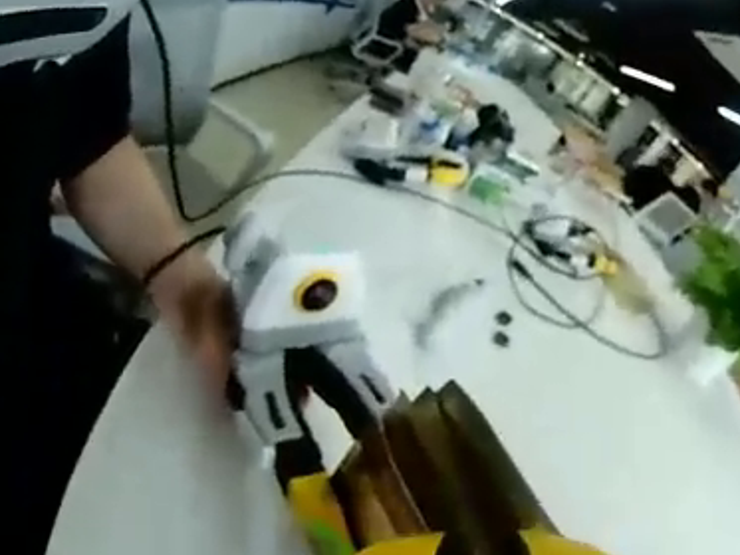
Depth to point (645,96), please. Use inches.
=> 177.1 inches.
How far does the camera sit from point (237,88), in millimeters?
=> 3139 millimeters.
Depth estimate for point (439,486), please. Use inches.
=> 5.2 inches.
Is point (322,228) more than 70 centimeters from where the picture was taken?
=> No.
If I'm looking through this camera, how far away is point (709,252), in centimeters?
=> 62.6 centimeters.
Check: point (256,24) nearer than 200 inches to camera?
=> Yes.
